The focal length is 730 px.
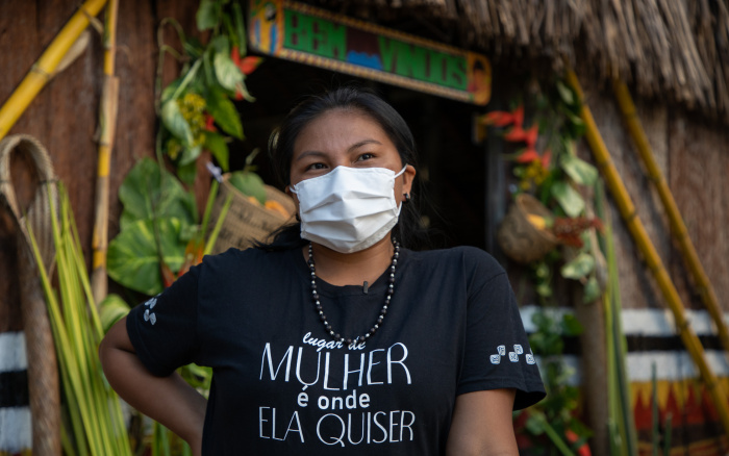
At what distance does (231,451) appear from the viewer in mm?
1330

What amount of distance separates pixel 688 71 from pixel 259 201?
2.32 metres

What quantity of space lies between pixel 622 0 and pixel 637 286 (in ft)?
4.48

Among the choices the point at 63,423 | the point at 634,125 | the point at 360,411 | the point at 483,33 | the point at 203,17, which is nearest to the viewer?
the point at 360,411

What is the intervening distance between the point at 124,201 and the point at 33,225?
308 mm

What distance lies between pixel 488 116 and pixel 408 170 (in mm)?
1657

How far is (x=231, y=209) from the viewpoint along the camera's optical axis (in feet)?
7.67

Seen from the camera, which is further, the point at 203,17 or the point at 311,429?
the point at 203,17

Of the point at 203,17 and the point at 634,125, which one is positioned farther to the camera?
the point at 634,125

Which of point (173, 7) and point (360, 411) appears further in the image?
point (173, 7)

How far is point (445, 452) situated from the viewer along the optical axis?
1.32m

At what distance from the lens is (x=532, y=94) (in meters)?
3.29

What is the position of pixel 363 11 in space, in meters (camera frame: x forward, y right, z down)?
(2.57, 0.00, -0.76)

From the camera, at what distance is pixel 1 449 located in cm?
191

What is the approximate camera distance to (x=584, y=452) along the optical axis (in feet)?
10.1

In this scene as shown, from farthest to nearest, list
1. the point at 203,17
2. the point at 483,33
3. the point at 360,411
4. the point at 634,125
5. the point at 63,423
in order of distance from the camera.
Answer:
the point at 634,125
the point at 483,33
the point at 203,17
the point at 63,423
the point at 360,411

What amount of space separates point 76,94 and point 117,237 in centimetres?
43

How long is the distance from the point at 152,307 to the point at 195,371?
721mm

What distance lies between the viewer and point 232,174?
251 cm

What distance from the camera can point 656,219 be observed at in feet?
12.3

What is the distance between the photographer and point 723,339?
392 centimetres

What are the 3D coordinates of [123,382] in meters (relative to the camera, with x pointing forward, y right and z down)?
(1.52, -0.50, 0.32)

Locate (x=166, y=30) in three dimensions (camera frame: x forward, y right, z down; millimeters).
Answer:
(2340, -635, -631)
